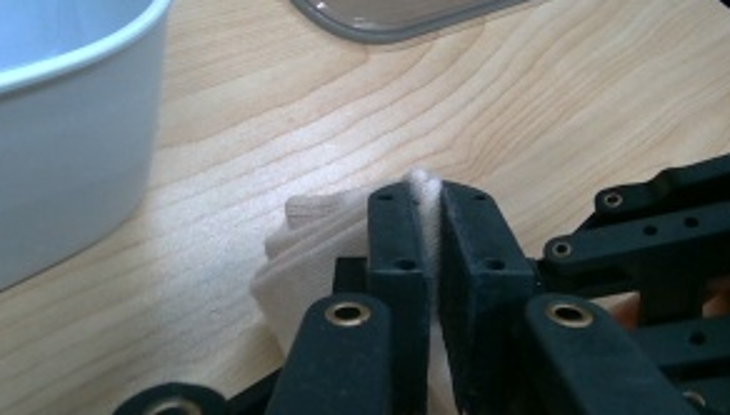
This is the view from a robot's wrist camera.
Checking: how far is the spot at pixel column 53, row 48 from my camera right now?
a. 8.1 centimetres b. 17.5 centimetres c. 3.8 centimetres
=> b
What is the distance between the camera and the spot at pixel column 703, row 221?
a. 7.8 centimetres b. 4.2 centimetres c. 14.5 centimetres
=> c
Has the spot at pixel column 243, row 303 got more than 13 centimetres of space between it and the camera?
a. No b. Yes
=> b
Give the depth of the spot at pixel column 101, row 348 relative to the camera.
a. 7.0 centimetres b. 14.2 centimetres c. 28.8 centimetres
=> b
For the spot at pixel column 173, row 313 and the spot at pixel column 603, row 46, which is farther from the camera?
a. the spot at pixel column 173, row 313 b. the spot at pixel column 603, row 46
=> b
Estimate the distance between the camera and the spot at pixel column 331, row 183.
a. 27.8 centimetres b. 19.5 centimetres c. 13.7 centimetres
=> b
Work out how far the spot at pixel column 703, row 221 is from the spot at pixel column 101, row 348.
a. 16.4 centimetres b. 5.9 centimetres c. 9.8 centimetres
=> a
